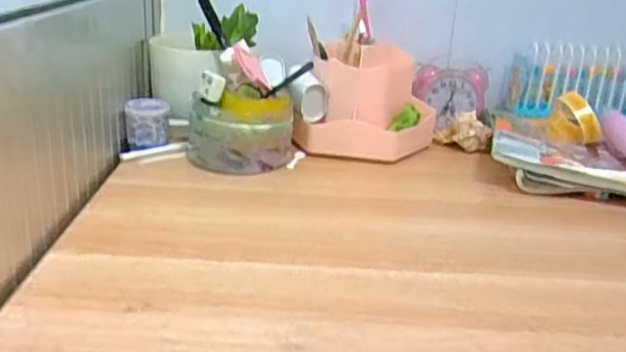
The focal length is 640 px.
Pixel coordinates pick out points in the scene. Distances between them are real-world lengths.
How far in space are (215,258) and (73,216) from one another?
0.14m

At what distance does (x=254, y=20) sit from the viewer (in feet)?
2.60

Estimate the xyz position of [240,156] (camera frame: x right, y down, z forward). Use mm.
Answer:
(-77, -21, 681)

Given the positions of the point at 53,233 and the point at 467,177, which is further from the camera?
the point at 467,177

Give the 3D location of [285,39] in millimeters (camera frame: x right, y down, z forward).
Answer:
(-37, -182, 849)

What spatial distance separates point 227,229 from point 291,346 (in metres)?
0.19

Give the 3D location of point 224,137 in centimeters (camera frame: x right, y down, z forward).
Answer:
(-9.4, -4.1, 67.7)

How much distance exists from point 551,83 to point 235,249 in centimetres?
53.9

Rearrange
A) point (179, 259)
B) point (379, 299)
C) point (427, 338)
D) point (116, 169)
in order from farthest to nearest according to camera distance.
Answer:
point (116, 169), point (179, 259), point (379, 299), point (427, 338)

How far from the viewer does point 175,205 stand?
61.1cm

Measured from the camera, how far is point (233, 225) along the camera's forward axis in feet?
1.91

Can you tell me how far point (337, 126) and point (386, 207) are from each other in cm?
15.5

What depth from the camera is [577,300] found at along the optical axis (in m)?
0.48

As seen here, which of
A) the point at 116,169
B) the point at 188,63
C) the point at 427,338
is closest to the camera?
the point at 427,338

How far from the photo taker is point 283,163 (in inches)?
28.28

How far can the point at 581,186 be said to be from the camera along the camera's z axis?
0.68m

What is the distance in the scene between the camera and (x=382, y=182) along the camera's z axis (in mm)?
697

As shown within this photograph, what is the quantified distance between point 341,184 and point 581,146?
0.31 meters

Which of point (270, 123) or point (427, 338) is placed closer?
point (427, 338)

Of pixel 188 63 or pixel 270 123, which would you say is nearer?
pixel 270 123

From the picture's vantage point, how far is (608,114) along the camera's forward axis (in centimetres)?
82.8

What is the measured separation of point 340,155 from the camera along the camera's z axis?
76.1cm

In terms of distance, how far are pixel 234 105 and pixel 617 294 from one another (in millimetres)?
411
